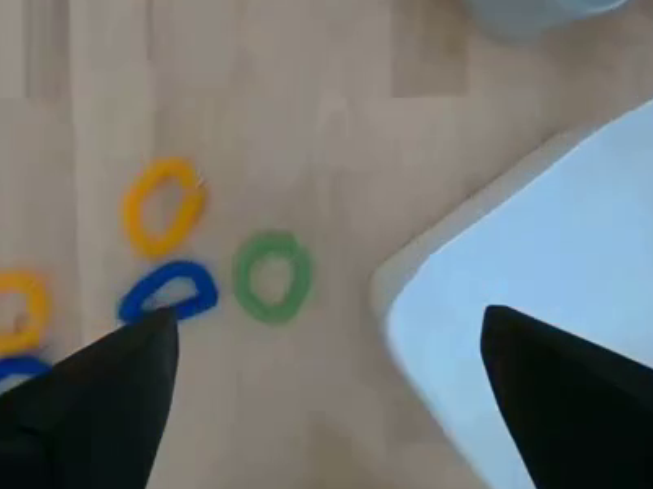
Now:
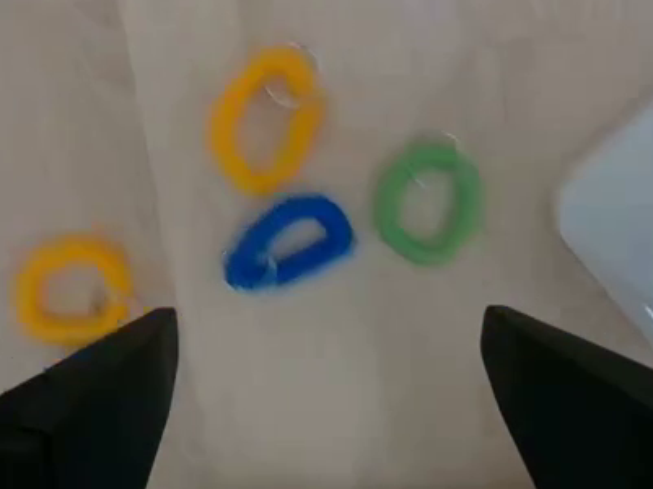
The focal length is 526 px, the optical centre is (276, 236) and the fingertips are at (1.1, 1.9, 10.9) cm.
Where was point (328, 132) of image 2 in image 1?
[205, 219]
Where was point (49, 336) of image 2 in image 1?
out of view
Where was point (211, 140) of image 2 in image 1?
[122, 214]
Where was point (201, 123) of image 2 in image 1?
[116, 201]
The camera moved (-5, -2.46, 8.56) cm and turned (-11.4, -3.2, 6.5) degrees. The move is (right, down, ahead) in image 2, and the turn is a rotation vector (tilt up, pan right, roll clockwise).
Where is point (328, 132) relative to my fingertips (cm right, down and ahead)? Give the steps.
In image 1: (205, 219)
Lens distortion: small
Without the rotation = (205, 219) rotated by (11.4, 3.2, -6.5) degrees = (226, 120)
Disparity in x = 226 - 328 = -102 px
Pixels from centre = 226 - 276 = -50 px
Depth = (focal length * move right - pixels from centre * move ahead) / disparity = (526 * (-5) - (-50) * 8.56) / (-102) = (-2630 - (-428)) / (-102) = -2202 / (-102) = 21.6 cm
Right of the camera = (x - centre x) * depth / focal length = (328 - 276) * 21.6 / 526 = 2.1 cm
Down from the camera = (y - centre y) * depth / focal length = (132 - 236) * 21.6 / 526 = -4.3 cm
From the fingertips = (right, down, depth) - fingertips = (2.1, -4.3, 21.6) - (1.1, 1.9, 10.9) = (1.0, -6.2, 10.7) cm
Would the fingertips close on that exact spot? no
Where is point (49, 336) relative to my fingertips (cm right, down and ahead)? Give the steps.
In image 1: out of view, so can't triangulate
Estimated depth ≈ 23.5 cm
Right of the camera = (x - centre x) * depth / focal length = (49 - 276) * 23.5 / 526 = -10.1 cm
Down from the camera = (y - centre y) * depth / focal length = (336 - 236) * 23.5 / 526 = 4.5 cm
From the fingertips = (right, down, depth) - fingertips = (-10.1, 4.5, 23.5) - (1.1, 1.9, 10.9) = (-11.2, 2.6, 12.6) cm
Would the fingertips close on that exact spot? no
